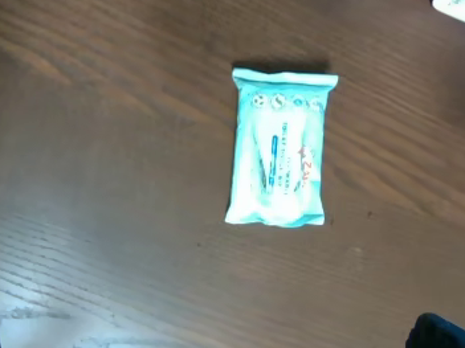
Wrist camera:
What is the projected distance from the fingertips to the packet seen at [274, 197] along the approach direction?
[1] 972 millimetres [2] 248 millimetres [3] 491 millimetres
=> [2]
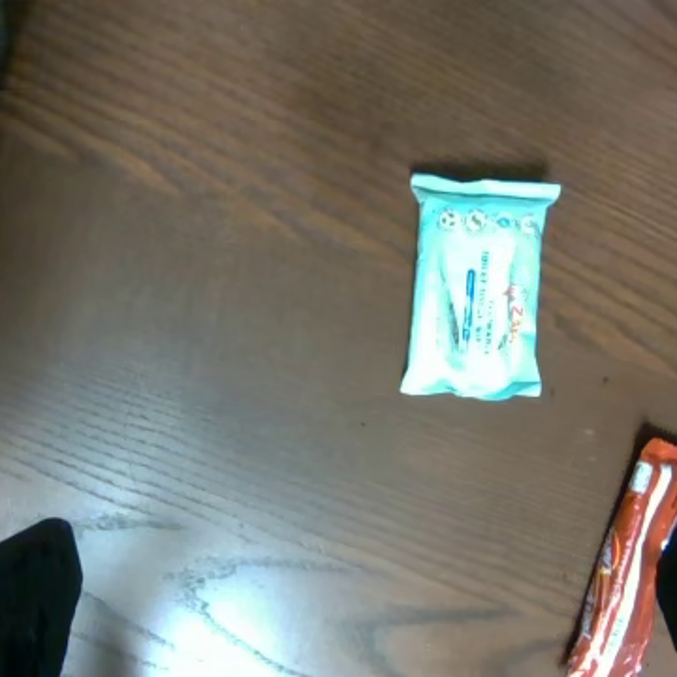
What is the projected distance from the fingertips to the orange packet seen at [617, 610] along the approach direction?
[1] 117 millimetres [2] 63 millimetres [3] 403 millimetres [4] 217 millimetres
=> [4]
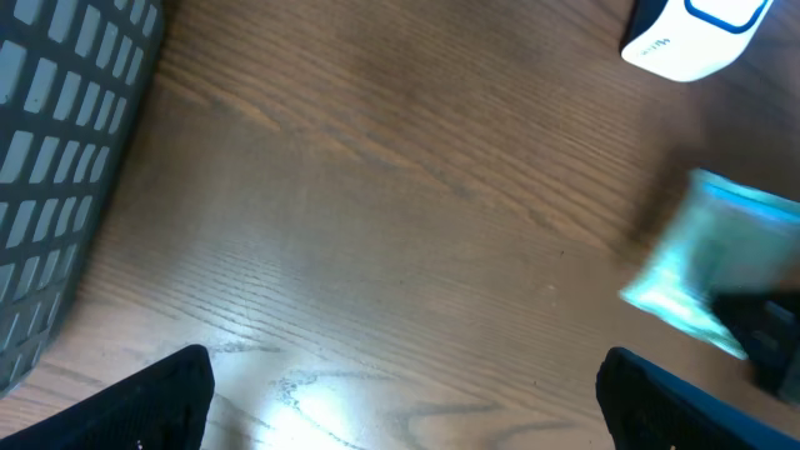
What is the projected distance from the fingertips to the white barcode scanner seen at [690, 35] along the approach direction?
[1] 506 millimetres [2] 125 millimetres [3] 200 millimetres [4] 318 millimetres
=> [4]
